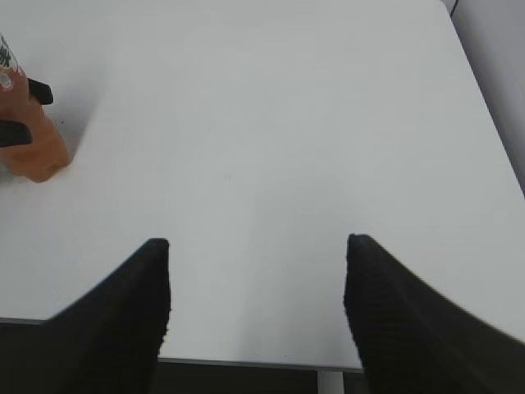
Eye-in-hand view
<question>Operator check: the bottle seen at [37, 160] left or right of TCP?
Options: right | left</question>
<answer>left</answer>
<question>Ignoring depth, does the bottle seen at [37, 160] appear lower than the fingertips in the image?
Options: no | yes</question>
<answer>no</answer>
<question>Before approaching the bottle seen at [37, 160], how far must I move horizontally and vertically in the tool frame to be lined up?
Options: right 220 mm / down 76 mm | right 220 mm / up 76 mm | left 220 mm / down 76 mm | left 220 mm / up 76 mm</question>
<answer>left 220 mm / down 76 mm</answer>
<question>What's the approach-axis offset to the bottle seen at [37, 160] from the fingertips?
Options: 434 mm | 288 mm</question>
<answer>288 mm</answer>
